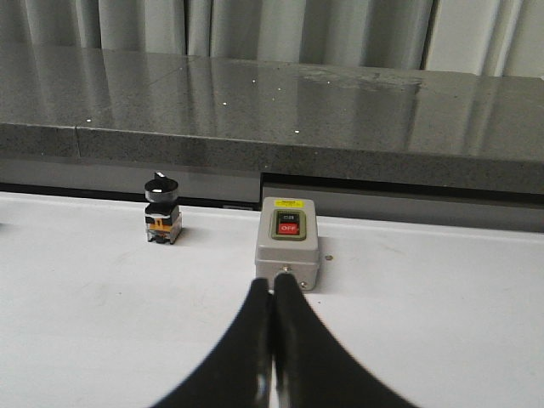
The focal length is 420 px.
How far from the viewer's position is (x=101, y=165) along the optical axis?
1.724 feet

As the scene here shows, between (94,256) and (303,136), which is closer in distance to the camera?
(94,256)

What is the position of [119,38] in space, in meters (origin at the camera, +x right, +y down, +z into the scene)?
(-0.383, -0.397, 1.077)

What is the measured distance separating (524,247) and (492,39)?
2.198 feet

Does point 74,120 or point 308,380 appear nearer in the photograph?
point 308,380

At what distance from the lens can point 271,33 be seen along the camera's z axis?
3.523 ft

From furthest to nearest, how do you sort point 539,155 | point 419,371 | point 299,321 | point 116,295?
1. point 539,155
2. point 116,295
3. point 419,371
4. point 299,321

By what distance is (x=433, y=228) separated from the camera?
20.38 inches

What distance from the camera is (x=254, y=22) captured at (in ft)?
3.517

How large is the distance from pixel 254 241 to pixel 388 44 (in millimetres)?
790

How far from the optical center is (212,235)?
47.6 centimetres

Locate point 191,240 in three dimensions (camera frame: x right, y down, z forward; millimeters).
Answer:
(-86, 52, 464)

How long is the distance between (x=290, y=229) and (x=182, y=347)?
0.460ft

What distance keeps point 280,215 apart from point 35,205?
12.45 inches

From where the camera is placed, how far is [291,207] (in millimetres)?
436

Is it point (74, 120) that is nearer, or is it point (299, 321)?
point (299, 321)

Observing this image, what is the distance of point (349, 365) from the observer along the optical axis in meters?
0.072

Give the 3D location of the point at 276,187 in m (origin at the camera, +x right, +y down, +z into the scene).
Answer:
(0.009, -0.008, 0.525)

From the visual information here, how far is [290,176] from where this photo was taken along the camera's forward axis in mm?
523

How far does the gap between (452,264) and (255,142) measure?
0.833ft

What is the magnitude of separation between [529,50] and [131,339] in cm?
105.1

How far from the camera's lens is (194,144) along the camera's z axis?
49.2cm

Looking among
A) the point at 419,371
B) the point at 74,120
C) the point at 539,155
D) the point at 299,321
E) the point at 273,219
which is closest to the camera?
the point at 299,321
